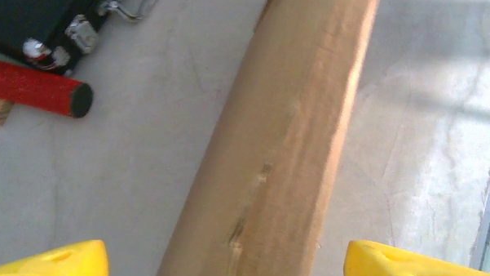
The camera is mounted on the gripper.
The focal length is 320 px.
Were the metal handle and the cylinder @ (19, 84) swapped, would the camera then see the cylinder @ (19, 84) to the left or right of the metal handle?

right

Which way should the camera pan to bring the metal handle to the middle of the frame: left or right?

left

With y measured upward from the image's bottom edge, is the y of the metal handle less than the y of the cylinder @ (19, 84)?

no

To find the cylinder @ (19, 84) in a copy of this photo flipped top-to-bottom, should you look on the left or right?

left

